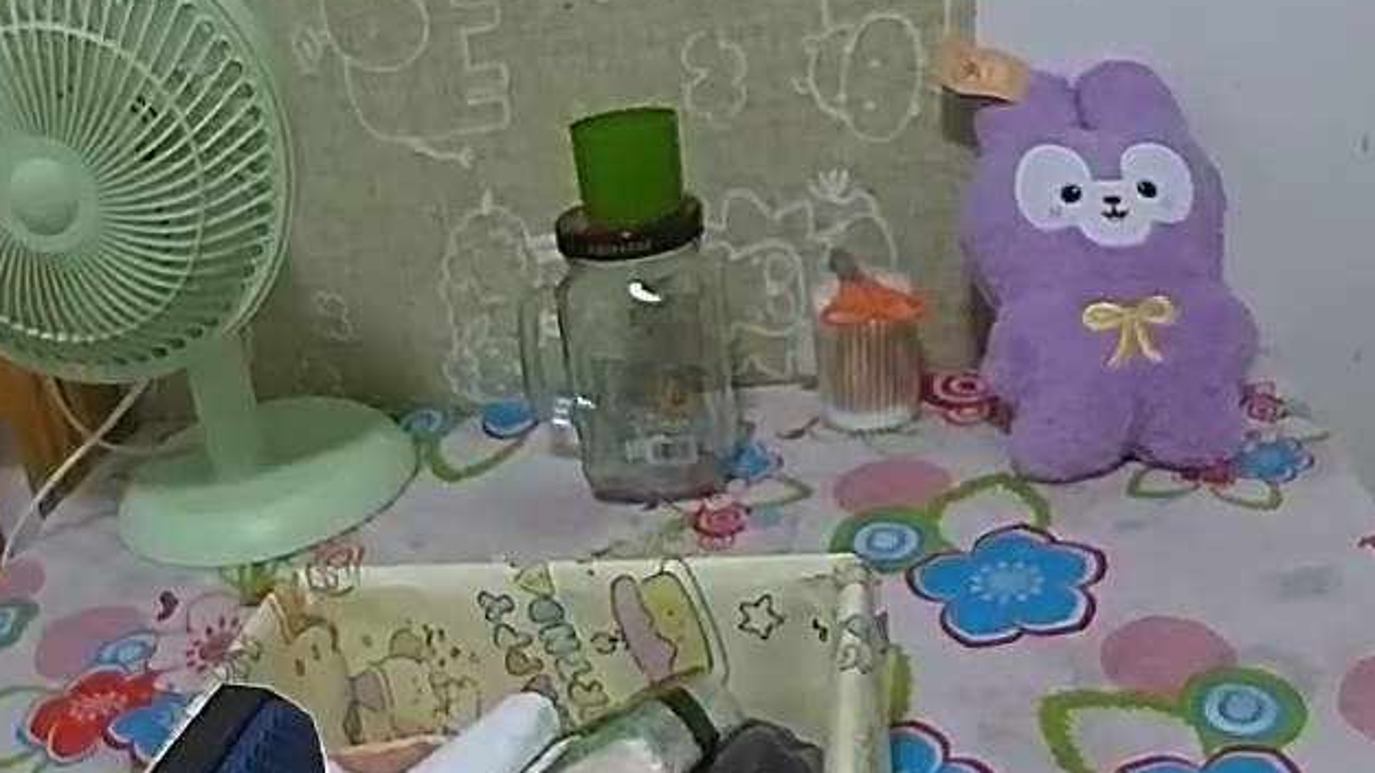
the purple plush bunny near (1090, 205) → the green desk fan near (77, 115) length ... 0.472 m.
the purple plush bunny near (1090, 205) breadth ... 0.120 m.
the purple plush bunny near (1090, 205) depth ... 0.660 m.
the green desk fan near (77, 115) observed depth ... 0.492 m.
